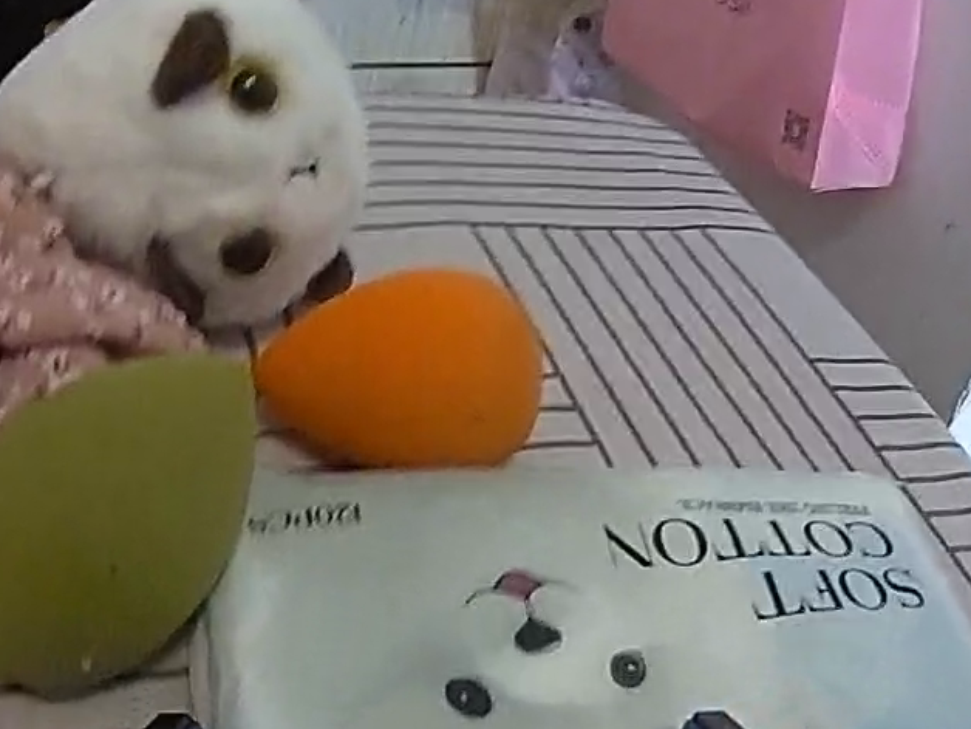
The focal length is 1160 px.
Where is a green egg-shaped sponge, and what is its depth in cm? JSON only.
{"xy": [96, 523], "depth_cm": 15.9}
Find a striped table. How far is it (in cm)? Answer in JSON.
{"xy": [738, 291], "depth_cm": 30.0}
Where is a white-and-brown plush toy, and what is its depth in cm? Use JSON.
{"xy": [197, 136], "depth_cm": 19.8}
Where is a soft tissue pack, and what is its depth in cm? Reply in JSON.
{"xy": [583, 694], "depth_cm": 16.6}
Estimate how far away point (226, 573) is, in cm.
17.4
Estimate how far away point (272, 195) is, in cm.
20.8
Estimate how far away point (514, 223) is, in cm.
30.2
